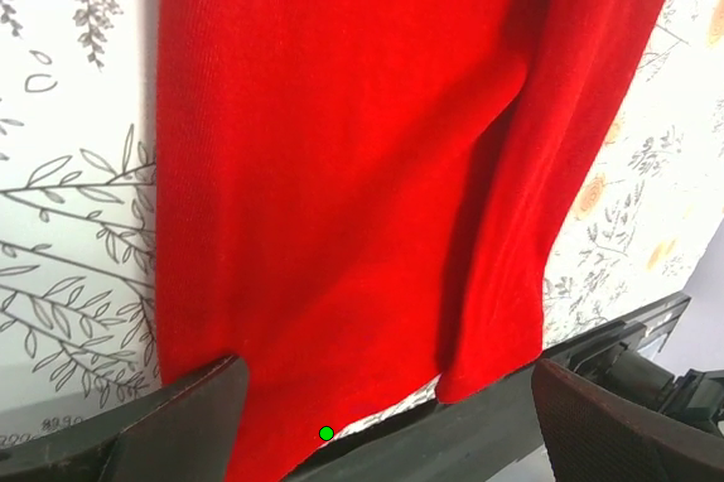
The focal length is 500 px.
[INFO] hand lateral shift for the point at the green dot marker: left by 0.024 m
